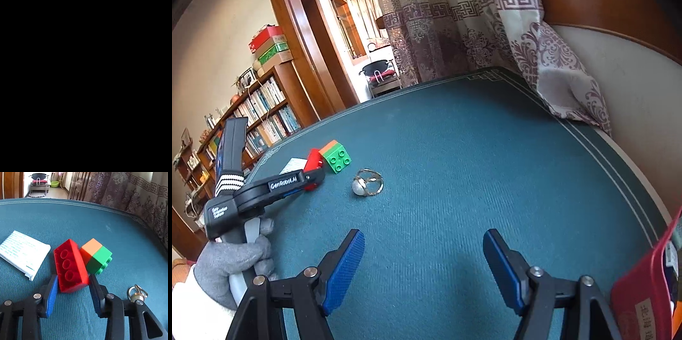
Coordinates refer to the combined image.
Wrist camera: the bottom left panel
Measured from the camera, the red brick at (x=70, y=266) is 0.114 m away.
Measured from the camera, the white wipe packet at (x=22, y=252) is 0.115 m away.
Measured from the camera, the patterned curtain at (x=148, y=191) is 0.321 m away.
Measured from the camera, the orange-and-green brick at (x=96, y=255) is 0.132 m away.
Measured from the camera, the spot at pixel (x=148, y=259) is 0.221 m away.
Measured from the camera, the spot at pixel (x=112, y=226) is 0.260 m away.
